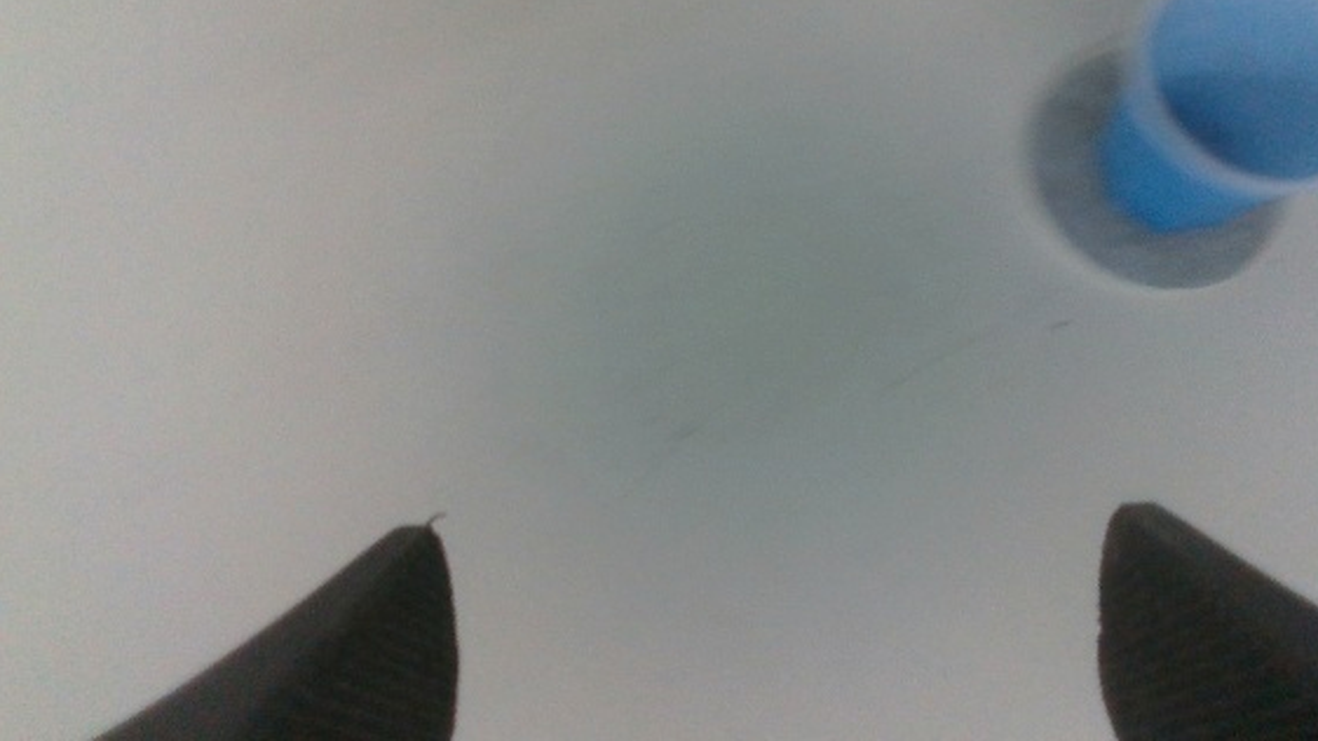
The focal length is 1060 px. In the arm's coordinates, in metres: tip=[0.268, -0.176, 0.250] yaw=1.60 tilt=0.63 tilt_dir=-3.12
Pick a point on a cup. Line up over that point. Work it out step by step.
Cup: at (1253, 87)
Spot straight below the gripper: (774, 588)
Error right in the picture ≈ 0.157 m
Error up in the picture ≈ 0.145 m
Picture right, in the arm's axes = (cos(yaw), sin(yaw)) = (cos(1.60), sin(1.60)) = (-0.029, 1.000)
Picture up, in the arm's axes = (-sin(yaw), cos(yaw)) = (-1.000, -0.029)
Move = error right × picture right + error up × picture up = 0.157 × (-0.029, 1.000) + 0.145 × (-1.000, -0.029) = (-0.150, 0.153) m
Target = tip + move = (0.268, -0.176) + (-0.150, 0.153) = (0.118, -0.023) m
Length of the move = √((-0.150)² + 0.153²) = 0.214 m
Lined up to begin with (within 0.02 m)? 0.214 ≥ 0.02, so no
